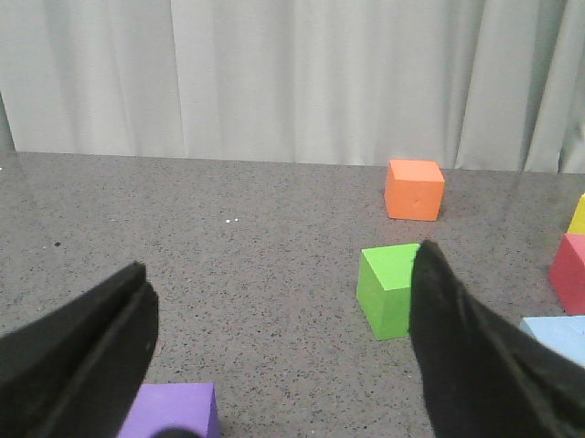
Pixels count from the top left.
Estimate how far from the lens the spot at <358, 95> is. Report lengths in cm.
About 69.3 centimeters
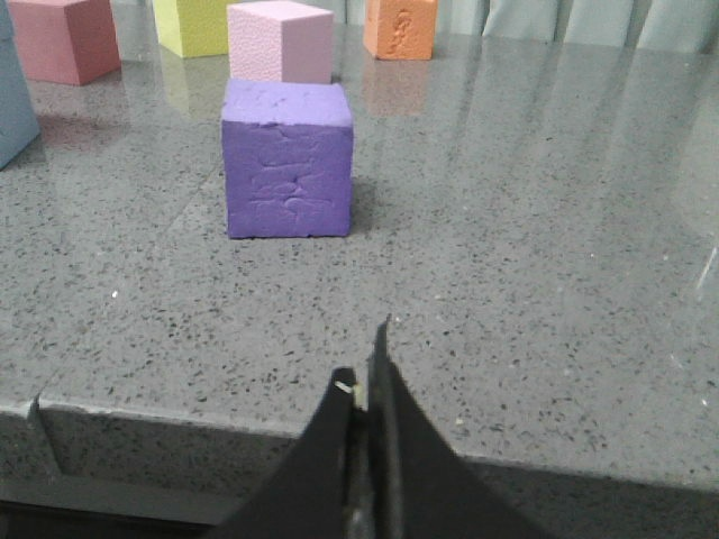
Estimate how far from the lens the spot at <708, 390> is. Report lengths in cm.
About 20.3 centimeters
